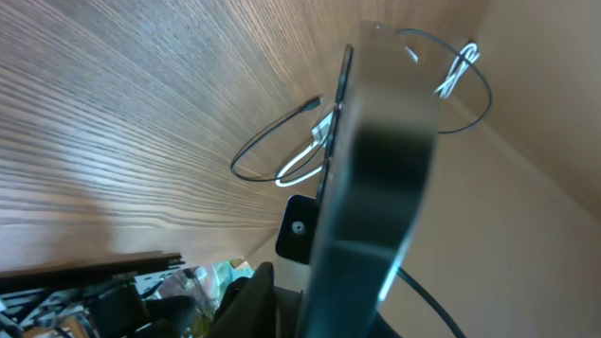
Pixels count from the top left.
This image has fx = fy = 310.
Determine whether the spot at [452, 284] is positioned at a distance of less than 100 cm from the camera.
Yep.
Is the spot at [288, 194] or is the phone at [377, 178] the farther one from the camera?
The farther one is the spot at [288, 194].
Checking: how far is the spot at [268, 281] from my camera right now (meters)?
Approximately 0.08 m.
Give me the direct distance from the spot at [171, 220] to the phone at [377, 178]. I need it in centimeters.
It comes to 45 cm.
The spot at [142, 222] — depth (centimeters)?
39 cm from the camera.
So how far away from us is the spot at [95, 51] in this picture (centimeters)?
It's about 20 cm away.
